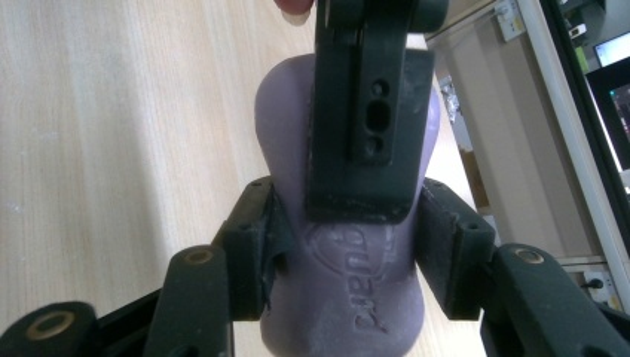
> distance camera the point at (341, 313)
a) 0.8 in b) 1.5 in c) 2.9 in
c
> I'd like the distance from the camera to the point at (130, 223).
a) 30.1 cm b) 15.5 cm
b
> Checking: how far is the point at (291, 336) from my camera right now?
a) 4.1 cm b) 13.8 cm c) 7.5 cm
c
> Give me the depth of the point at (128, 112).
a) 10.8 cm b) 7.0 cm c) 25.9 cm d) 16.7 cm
d
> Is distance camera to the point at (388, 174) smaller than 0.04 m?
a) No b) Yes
a
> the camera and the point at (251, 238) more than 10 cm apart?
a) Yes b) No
b
